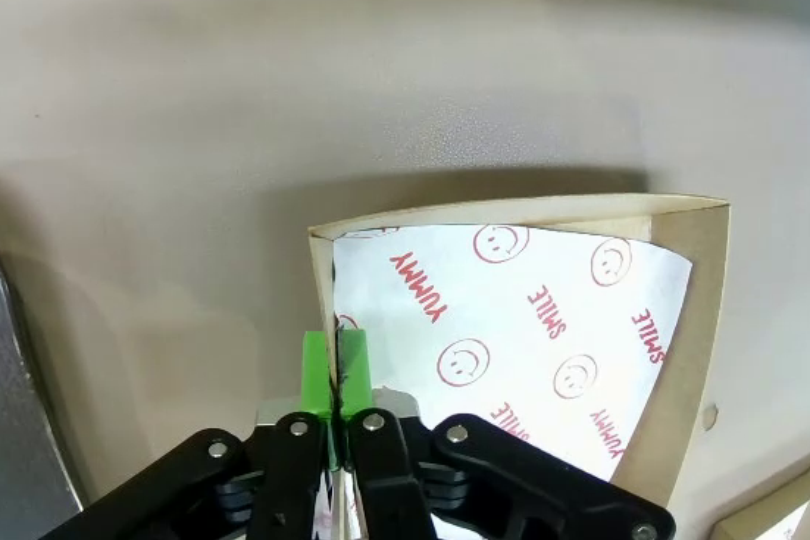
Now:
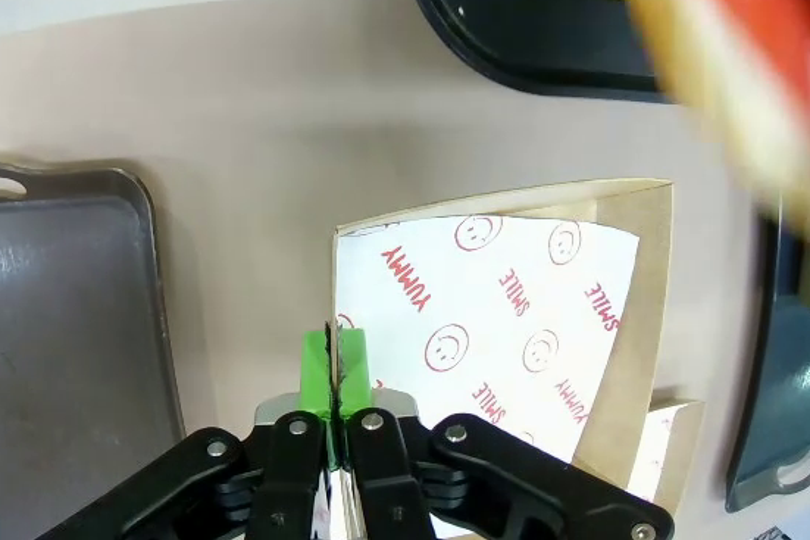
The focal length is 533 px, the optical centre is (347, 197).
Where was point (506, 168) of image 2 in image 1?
[705, 161]
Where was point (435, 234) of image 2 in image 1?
moved
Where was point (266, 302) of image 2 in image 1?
hidden
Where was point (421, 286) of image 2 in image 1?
moved
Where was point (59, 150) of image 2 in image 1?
out of view
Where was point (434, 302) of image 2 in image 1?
moved
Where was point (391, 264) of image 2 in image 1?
moved
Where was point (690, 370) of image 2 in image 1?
out of view
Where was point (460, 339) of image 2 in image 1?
moved
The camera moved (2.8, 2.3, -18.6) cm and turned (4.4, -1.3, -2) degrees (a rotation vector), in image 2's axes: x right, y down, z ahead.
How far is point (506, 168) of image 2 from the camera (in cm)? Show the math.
Same point in image 1: (705, 161)
Lens distortion: too large to triangulate
Estimated depth ≈ 34.8 cm
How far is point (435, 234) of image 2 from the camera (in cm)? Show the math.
Same point in image 1: it moved, so can't triangulate
Estimated depth ≈ 15.5 cm
